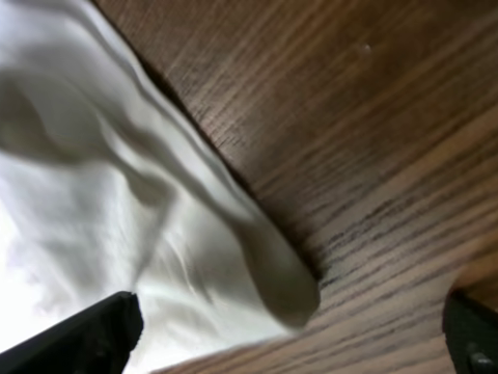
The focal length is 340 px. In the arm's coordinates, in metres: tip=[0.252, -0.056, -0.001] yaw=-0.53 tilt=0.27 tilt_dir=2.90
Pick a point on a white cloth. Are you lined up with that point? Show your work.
White cloth: pixel (110, 209)
Where the gripper would land: (302, 279)
Gap right in the image: about -0.066 m
Gap up in the image: about 0.015 m
Image right, in the arm's axes = (cos(yaw), sin(yaw)) = (cos(-0.53), sin(-0.53)) = (0.863, -0.506)
Image up, in the arm's axes = (-sin(yaw), cos(yaw)) = (0.506, 0.863)
Move = gap right * image right + gap up * image up = -0.066 * (0.863, -0.506) + 0.015 * (0.506, 0.863) = (-0.049, 0.046) m
Target = tip + move = (0.252, -0.056) + (-0.049, 0.046) = (0.203, -0.010) m
Distance to move = sqrt((-0.049)^2 + 0.046^2) = 0.067 m
Lined up (within 0.02 m)? 0.067 >= 0.02, so no
